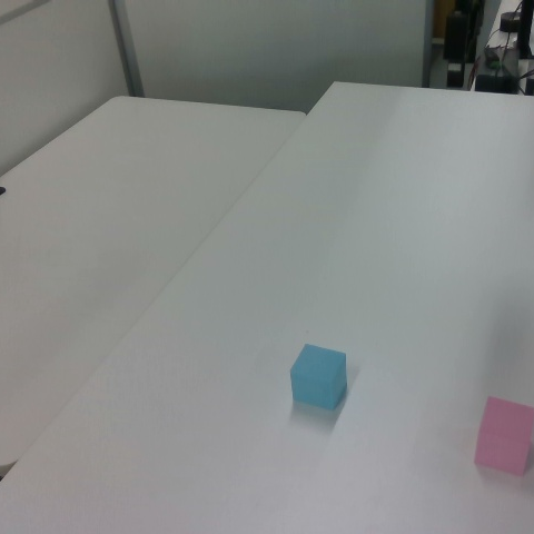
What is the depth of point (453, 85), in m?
0.920
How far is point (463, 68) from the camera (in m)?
0.907
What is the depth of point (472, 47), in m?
0.978
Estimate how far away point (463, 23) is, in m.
0.854
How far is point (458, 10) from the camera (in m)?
0.879
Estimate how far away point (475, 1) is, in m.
0.897
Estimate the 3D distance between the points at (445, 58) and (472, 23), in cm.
6.1
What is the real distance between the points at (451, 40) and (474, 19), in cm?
5.4
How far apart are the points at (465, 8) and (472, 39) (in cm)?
4.0
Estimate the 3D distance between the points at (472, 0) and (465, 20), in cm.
4.3
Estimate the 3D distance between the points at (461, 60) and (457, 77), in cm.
3.5
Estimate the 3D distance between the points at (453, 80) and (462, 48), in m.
0.056
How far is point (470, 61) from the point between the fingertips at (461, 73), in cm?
4.4
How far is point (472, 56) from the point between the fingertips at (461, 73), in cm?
4.5
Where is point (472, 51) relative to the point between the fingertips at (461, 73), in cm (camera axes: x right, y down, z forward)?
2.1, -3.8, 1.9
